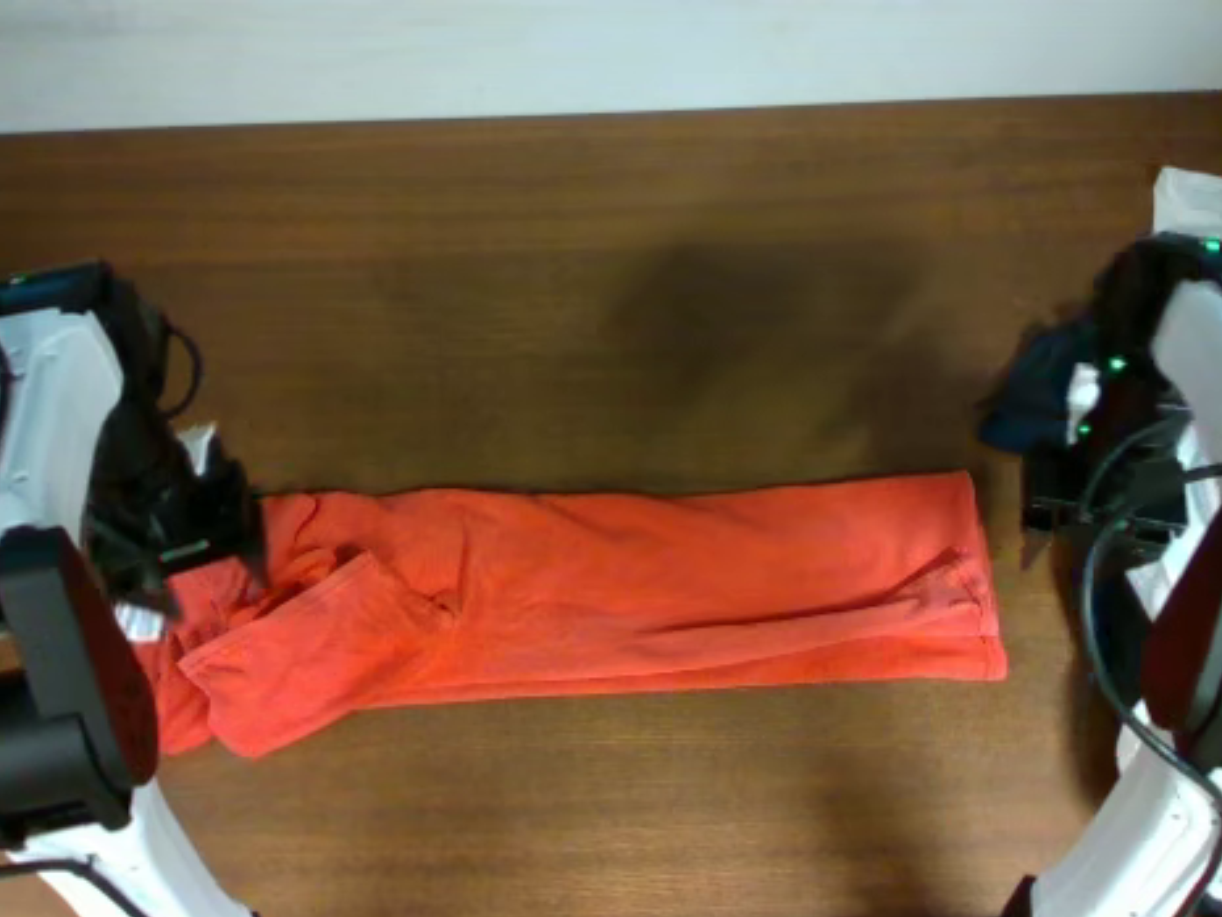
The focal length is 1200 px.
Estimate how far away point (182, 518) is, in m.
0.751
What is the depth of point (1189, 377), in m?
0.636
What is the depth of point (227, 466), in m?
0.797
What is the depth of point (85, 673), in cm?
49.2
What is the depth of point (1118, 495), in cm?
77.5
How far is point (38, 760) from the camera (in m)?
0.500
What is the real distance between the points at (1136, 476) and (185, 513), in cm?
60.1
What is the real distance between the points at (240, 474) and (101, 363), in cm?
17.4
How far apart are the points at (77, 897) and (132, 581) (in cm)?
24.7
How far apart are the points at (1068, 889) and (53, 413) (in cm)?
58.7
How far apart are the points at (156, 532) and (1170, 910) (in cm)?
61.5
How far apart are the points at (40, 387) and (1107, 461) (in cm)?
62.2
